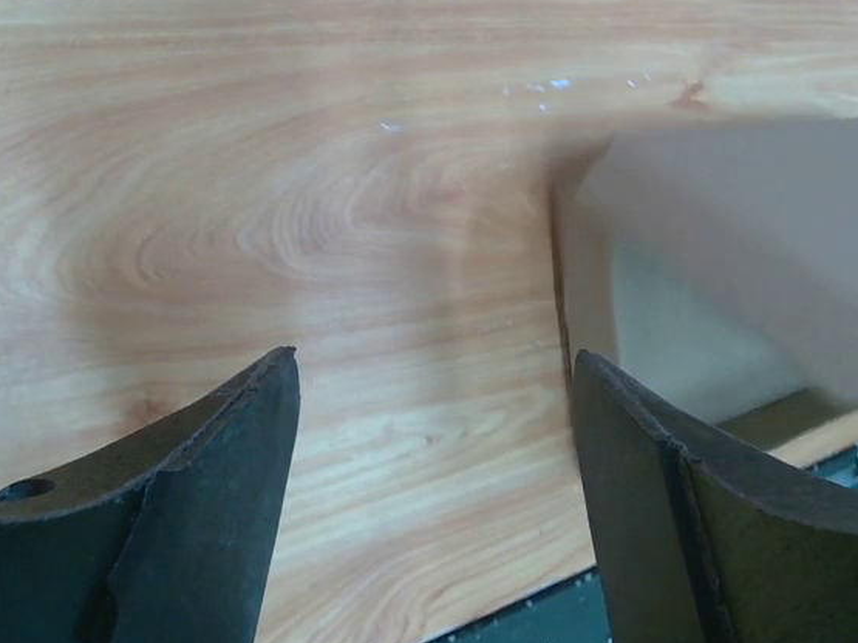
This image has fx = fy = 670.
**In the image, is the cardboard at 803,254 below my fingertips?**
No

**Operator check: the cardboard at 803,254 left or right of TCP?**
Right

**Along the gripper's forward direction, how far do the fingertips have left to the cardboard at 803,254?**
6.7 cm

